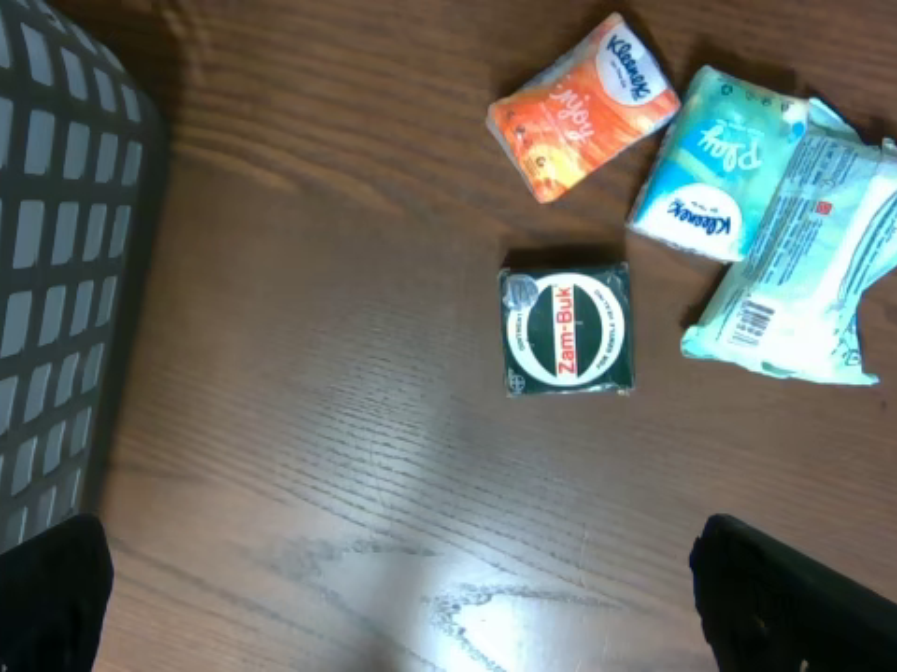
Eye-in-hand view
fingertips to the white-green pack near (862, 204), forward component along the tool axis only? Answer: 0.18 m.
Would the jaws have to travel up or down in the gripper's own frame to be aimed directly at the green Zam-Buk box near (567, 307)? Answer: Down.
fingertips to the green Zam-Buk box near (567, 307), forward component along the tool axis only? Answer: 0.20 m.
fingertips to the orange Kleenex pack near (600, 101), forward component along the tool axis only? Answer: 0.22 m.
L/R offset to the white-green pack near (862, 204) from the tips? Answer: Right 0.20 m.
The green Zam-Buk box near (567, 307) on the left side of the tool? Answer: No.
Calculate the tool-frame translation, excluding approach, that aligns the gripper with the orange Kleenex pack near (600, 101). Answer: Right 0.09 m, up 0.05 m.
